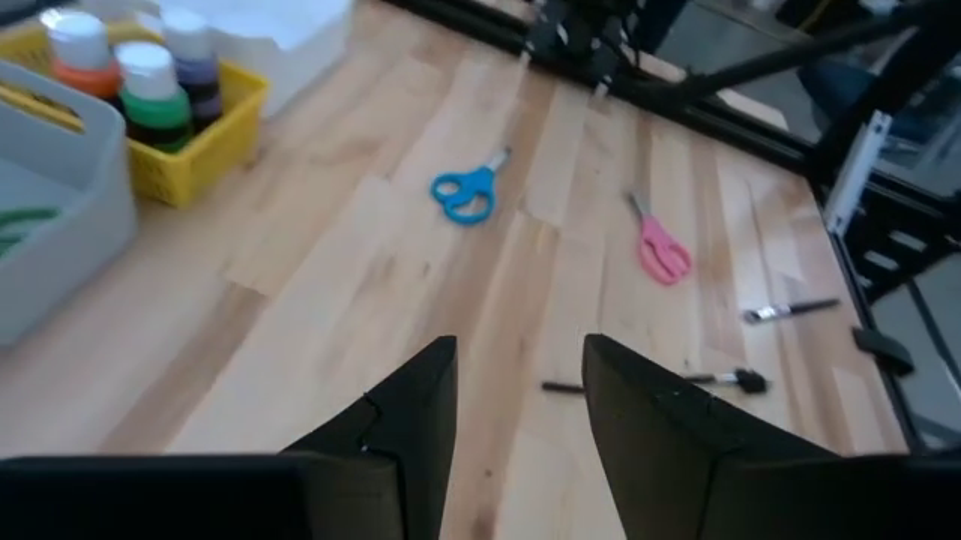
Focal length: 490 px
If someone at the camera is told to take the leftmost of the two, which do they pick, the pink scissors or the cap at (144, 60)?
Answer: the cap
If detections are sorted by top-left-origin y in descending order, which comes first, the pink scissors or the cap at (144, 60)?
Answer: the pink scissors
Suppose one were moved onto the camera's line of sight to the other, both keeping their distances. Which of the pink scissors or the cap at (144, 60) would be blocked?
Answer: the pink scissors
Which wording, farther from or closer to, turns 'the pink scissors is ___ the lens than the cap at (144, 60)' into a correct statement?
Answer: farther from
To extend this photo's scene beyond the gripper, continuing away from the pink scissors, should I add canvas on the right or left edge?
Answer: left
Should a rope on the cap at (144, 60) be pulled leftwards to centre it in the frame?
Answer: no
